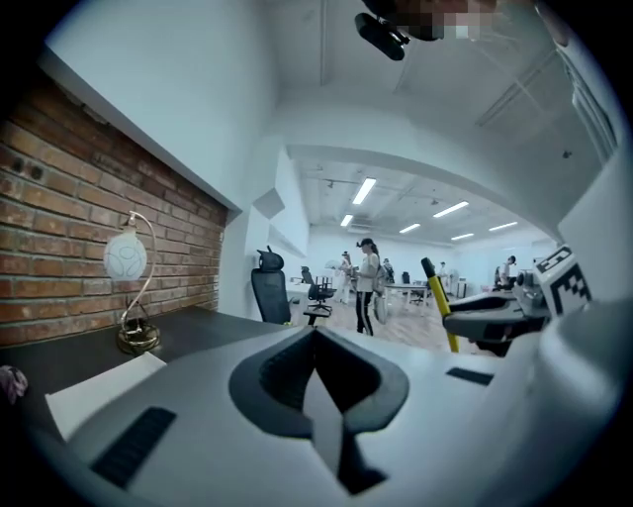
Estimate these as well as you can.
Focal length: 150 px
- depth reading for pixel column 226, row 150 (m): 0.69
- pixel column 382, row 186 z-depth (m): 3.15
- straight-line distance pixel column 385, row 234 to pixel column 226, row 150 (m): 4.55
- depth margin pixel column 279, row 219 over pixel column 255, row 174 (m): 0.89
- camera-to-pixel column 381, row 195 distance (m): 3.46
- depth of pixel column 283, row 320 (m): 1.16
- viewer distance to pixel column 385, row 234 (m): 4.36
